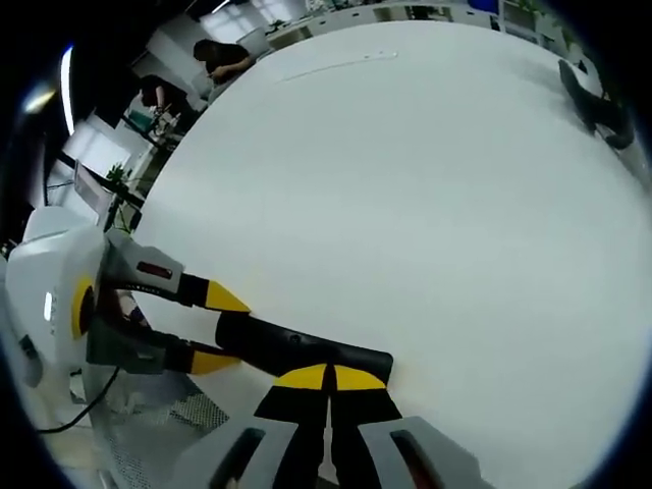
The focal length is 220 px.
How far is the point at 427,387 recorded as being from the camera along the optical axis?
0.108 meters

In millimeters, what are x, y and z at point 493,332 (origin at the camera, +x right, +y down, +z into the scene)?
(105, 45, 102)

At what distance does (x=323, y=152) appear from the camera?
207 millimetres

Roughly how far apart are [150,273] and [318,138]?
21.7 centimetres

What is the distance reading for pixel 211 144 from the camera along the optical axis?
36.9 cm

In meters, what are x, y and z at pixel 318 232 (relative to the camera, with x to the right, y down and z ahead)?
(-0.008, -0.024, 0.176)

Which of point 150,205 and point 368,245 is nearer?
point 368,245

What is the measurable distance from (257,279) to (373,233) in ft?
0.358

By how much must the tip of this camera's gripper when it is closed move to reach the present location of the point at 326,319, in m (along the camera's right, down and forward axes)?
(-0.012, -0.014, 0.023)

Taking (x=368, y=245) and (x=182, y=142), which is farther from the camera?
(x=182, y=142)

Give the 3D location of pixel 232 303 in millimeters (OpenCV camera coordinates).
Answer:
(-76, 33, 158)

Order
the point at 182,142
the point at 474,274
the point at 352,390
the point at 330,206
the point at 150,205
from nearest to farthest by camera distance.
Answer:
1. the point at 352,390
2. the point at 474,274
3. the point at 330,206
4. the point at 150,205
5. the point at 182,142

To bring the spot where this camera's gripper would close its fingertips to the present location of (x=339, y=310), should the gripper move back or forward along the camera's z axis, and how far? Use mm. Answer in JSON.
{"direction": "forward", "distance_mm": 21}

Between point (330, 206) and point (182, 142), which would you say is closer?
point (330, 206)

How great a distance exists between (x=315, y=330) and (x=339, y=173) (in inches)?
5.46

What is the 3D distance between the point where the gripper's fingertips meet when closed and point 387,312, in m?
0.036

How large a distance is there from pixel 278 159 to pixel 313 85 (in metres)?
0.200

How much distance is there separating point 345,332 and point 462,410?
99 mm

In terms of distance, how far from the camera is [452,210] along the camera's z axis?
13.7 centimetres

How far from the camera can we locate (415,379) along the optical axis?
11.4 cm

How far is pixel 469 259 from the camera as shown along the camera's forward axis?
123mm

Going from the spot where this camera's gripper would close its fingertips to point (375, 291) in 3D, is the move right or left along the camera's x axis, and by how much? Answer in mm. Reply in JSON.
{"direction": "right", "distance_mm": 21}

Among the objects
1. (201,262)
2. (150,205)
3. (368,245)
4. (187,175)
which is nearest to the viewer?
(368,245)

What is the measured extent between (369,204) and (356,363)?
0.388 feet

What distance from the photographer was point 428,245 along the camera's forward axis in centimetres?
13.7

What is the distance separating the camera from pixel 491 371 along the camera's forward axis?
0.308ft

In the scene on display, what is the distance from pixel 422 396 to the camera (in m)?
0.108
